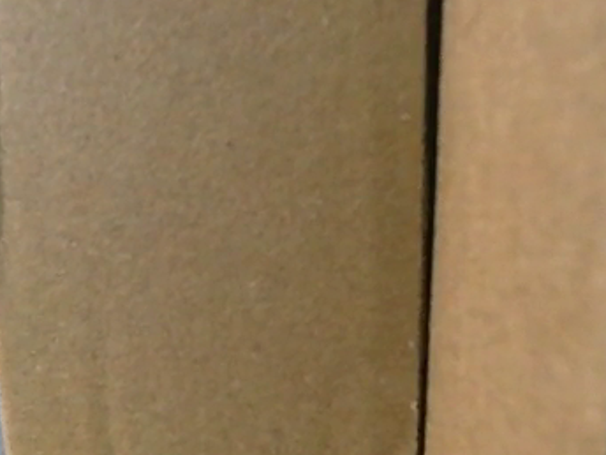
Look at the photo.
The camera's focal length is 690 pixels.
the surface at (x=51, y=258) distance from viewpoint (centimetres):
5.9
the surface at (x=363, y=263) depth (centimetres):
6.0
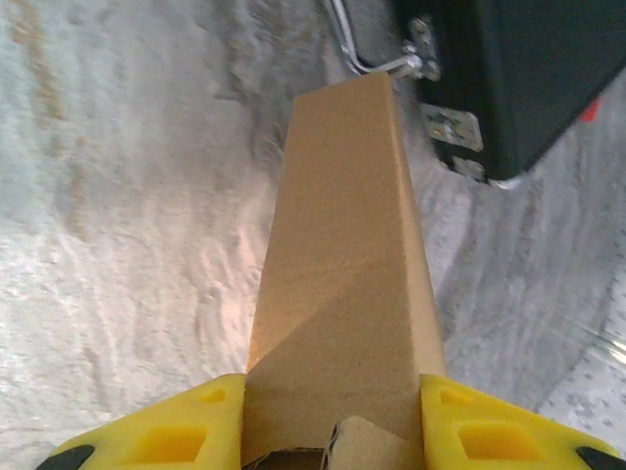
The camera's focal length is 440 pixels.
the surface at (x=335, y=243) distance from viewpoint (centimetres):
11.2
the surface at (x=7, y=282) depth (centimetres):
18.4
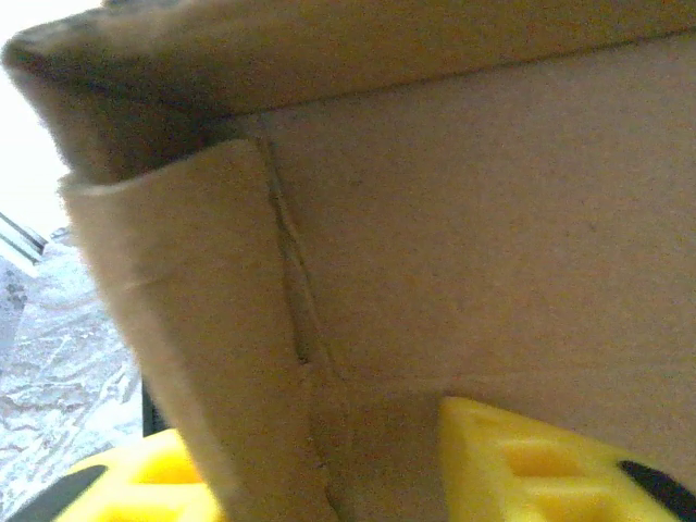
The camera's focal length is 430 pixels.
the surface at (x=497, y=383) distance from viewpoint (centimetres):
9.8
the surface at (x=452, y=247) depth (centimetres):
8.8
